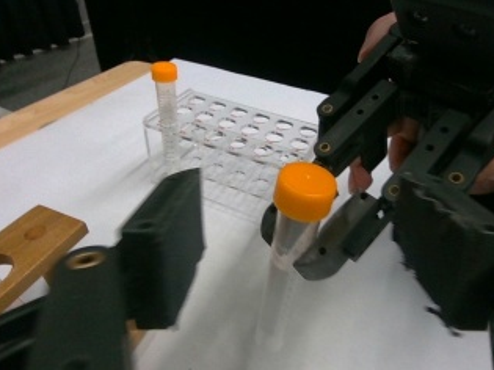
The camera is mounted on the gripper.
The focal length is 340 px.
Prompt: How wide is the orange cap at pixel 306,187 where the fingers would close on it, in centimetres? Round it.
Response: That'd be about 2 centimetres.

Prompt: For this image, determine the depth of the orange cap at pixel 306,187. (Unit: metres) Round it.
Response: It's 0.11 metres away.

